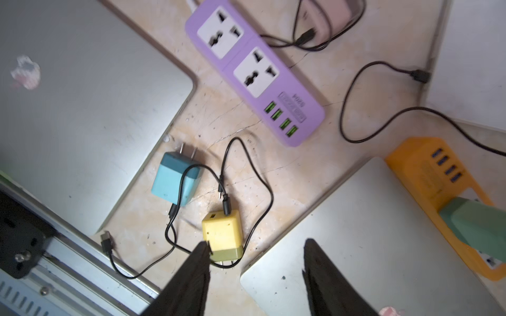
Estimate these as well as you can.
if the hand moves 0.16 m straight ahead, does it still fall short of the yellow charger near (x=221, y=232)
No.
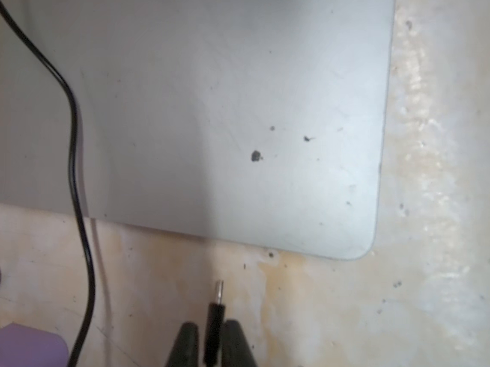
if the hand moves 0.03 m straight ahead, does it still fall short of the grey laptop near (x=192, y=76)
Yes.
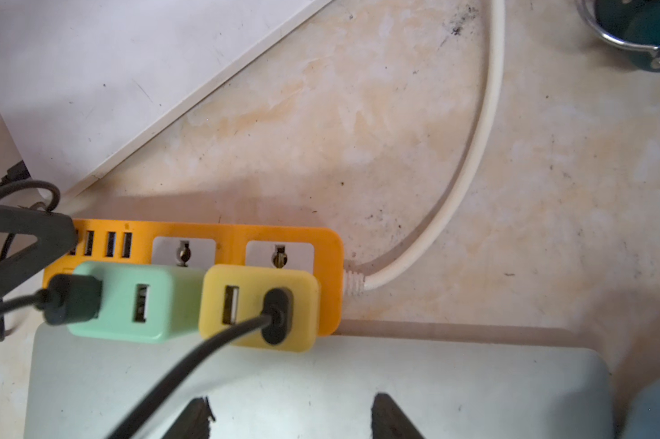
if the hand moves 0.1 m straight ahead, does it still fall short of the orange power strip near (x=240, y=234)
No.
